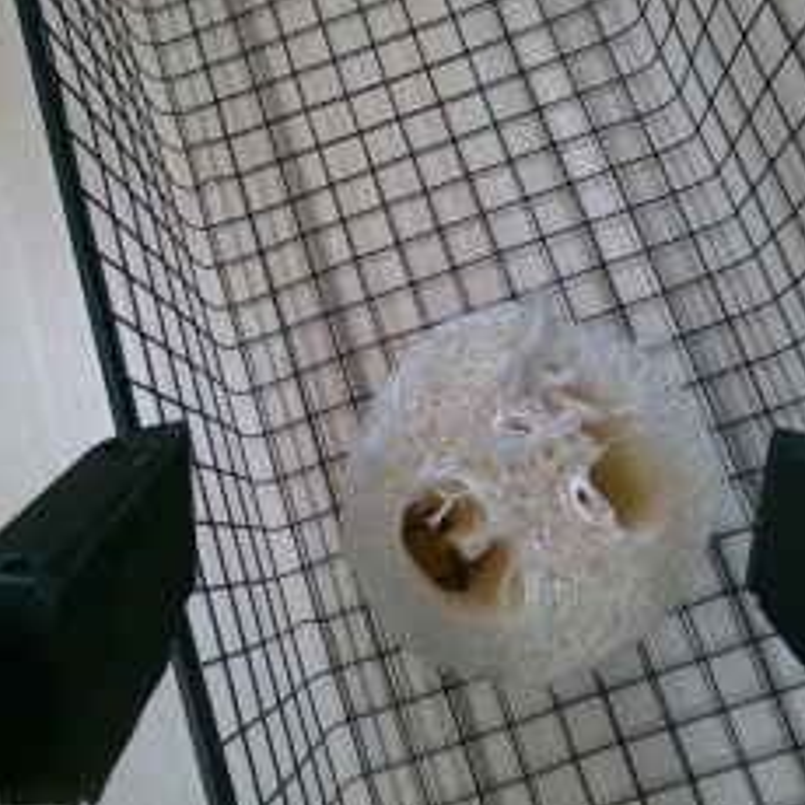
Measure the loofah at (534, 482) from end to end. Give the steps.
Real size ~ 6.0 cm
Edges: (451, 668), (604, 327)
Size in pixels = sqrt((604 - 451)**2 + (668 - 327)**2) = 374 px
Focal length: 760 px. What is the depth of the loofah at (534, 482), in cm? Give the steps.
Depth = focal length * real size / size in pixels = 760 * 6.0 / 374 = 12.2 cm
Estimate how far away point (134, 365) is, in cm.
22.1
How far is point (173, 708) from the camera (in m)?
0.203
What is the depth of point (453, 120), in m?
0.223
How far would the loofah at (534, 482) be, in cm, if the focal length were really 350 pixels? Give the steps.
Depth = focal length * real size / size in pixels = 350 * 6.0 / 374 = 5.6 cm
